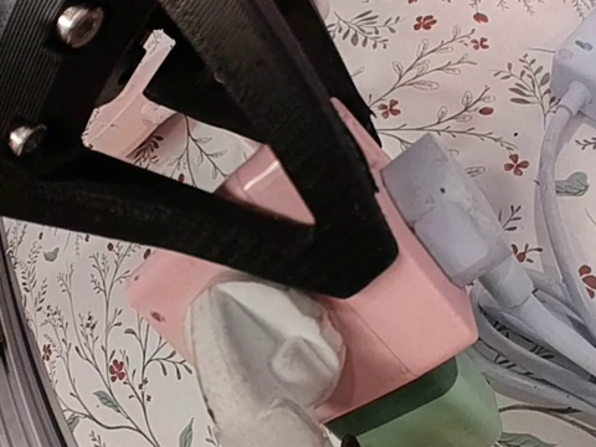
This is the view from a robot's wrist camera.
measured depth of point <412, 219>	8.6 centimetres
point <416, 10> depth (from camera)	27.0 centimetres
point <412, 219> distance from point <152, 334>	21.2 centimetres
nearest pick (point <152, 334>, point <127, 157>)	point <152, 334>
